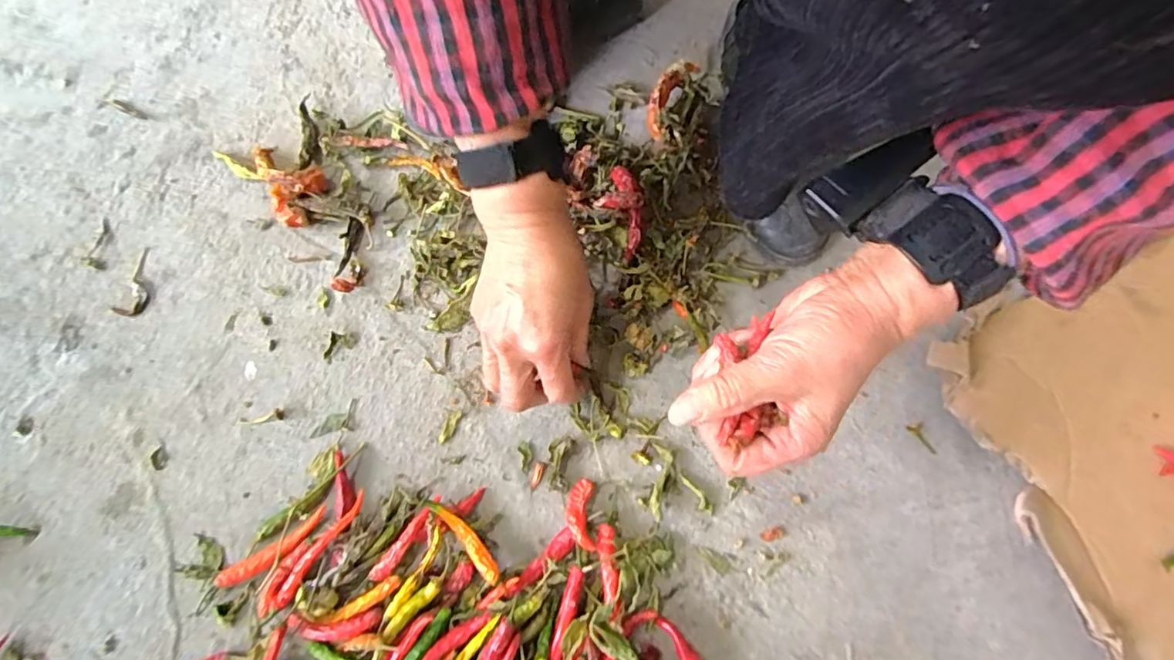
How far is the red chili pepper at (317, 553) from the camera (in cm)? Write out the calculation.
Edge pixels: (363, 493), (275, 604)
Actual size ~ 9.8 cm
Apparent size = sqrt((363 - 275)**2 + (604 - 493)**2) = 142 px
Focal length ~ 560 px
Depth = focal length * actual size / apparent size = 560 * 9.8 / 142 = 38.6 cm
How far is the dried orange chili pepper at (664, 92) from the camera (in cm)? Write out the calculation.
Edge pixels: (691, 61), (650, 136)
Actual size ~ 7.6 cm
Apparent size = sqrt((691 - 650)**2 + (136 - 61)**2) = 85 px
Depth = focal length * actual size / apparent size = 560 * 7.6 / 85 = 50.1 cm
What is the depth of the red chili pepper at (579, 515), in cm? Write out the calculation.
Edge pixels: (583, 478), (583, 550)
Actual size ~ 5.1 cm
Apparent size = 550 - 478 = 72 px
Depth = focal length * actual size / apparent size = 560 * 5.1 / 72 = 39.7 cm
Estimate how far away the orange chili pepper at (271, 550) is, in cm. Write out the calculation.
Edge pixels: (212, 584), (325, 509)
Actual size ~ 9.4 cm
Apparent size = sqrt((325 - 212)**2 + (584 - 509)**2) = 136 px
Depth = focal length * actual size / apparent size = 560 * 9.4 / 136 = 38.7 cm
